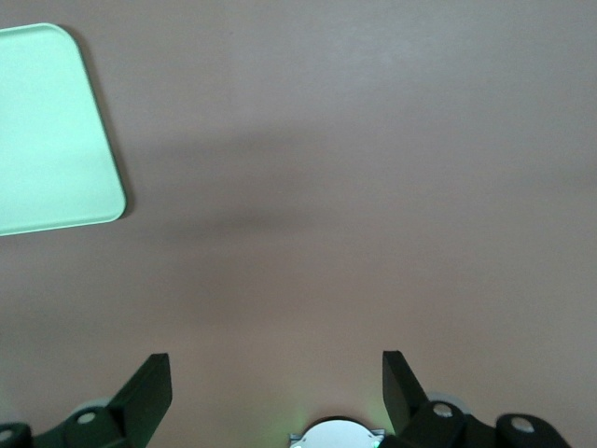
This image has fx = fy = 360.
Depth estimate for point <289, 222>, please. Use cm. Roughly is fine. 54
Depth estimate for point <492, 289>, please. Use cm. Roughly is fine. 57
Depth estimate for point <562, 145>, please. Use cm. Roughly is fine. 49
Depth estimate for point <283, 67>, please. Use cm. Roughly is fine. 46
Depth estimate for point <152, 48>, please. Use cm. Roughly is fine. 46
